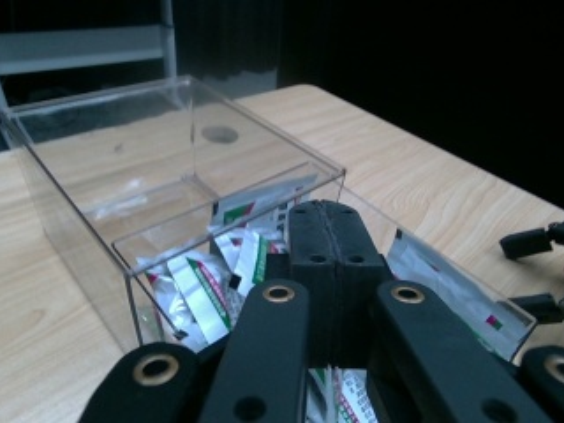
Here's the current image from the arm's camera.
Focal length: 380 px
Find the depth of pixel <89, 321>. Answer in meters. The camera is 0.270 m from pixel <89, 321>.
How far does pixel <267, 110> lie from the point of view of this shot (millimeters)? The depth is 572 mm.
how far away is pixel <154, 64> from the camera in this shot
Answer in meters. Maybe 1.951 m.
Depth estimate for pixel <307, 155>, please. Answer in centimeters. About 27.2 cm from the camera.
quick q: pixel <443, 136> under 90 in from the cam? yep
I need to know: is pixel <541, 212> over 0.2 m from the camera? yep
